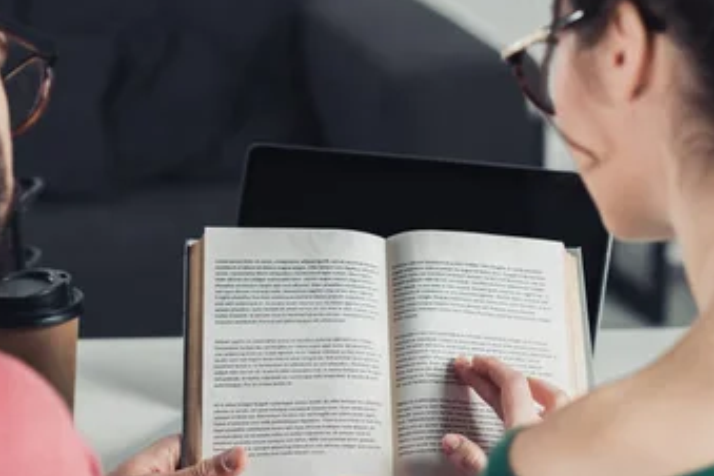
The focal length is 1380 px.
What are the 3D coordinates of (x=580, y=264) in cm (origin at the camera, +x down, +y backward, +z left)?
(2, -120, -19)

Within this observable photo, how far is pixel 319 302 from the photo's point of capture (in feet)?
3.68

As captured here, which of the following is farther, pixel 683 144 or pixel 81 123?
pixel 81 123

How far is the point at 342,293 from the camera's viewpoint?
44.4 inches

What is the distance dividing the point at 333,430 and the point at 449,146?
1536mm

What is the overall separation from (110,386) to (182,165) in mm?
1402

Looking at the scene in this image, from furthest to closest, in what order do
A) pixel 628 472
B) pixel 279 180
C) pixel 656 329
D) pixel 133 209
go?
pixel 133 209 > pixel 656 329 > pixel 279 180 > pixel 628 472

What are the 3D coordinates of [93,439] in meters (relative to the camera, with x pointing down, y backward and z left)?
(0.19, -1.32, 0.25)

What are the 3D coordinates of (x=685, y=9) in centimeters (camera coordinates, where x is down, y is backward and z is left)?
(-13, -78, -18)

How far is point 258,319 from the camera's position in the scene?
110cm

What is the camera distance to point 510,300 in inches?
45.3

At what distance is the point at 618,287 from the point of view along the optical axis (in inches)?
133

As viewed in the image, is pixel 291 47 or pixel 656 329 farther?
pixel 291 47

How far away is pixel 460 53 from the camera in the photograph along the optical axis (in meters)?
2.60

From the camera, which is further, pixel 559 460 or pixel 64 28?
pixel 64 28

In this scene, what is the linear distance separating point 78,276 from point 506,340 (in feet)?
4.94

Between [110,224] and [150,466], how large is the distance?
153 centimetres

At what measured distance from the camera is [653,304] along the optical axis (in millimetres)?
3156

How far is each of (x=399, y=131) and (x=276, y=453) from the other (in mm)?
1522

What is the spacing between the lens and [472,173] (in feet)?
4.39

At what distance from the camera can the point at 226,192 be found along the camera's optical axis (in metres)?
2.73

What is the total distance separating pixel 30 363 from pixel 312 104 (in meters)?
1.74

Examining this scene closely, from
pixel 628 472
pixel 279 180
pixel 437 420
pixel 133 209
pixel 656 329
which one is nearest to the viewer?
pixel 628 472
